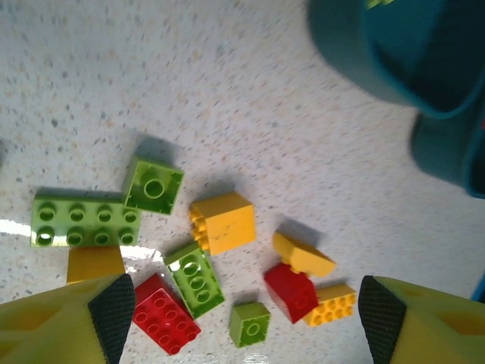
<question>If a tool sits on the right side of the long green brick at 189,265 in the camera's view and pushes it sideways, will the long green brick at 189,265 move away from the gripper?</question>
<answer>Yes</answer>
<question>To start with the leftmost of the two items in the image, which should the arm pick up, the yellow brick at 305,259 or the long green brick at 189,265?</question>
<answer>The long green brick</answer>
<question>If the picture were mirrored top-to-bottom, would the yellow lego at 223,219 then sit nearer the bottom edge than the small green cube at 250,318?</question>
<answer>Yes</answer>
